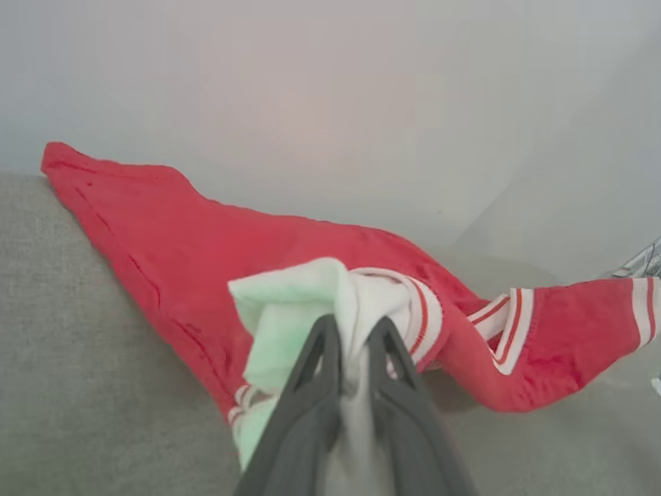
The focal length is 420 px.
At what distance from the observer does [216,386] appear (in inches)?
8.23

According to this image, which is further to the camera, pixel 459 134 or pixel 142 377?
pixel 459 134

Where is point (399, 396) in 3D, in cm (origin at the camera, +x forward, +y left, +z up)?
(7.4, -1.3, -2.7)

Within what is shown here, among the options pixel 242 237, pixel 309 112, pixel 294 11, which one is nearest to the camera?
pixel 242 237

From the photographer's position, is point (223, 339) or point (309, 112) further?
point (309, 112)

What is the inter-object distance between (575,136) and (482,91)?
247 mm

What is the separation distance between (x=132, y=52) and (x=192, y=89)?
2.24 inches

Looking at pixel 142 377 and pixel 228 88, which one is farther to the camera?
pixel 228 88

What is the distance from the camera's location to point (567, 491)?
29.2 cm

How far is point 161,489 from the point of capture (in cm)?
16.9

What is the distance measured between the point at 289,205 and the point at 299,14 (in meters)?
0.228

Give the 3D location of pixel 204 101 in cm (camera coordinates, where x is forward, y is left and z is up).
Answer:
(43.2, 12.2, 14.3)

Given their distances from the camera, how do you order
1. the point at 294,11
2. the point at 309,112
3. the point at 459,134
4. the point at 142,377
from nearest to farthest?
1. the point at 142,377
2. the point at 294,11
3. the point at 309,112
4. the point at 459,134

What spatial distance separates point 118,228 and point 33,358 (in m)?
0.099

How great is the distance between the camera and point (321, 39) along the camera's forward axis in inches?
16.86

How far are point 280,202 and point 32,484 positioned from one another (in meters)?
0.435

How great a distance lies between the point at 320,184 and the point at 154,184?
0.275m

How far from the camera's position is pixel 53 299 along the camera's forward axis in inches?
8.43

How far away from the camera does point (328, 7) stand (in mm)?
409

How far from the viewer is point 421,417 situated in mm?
68

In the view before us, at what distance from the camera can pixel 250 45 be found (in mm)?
410

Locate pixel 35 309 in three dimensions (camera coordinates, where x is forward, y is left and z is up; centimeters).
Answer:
(20.5, 14.1, -3.0)

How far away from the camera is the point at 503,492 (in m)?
0.260
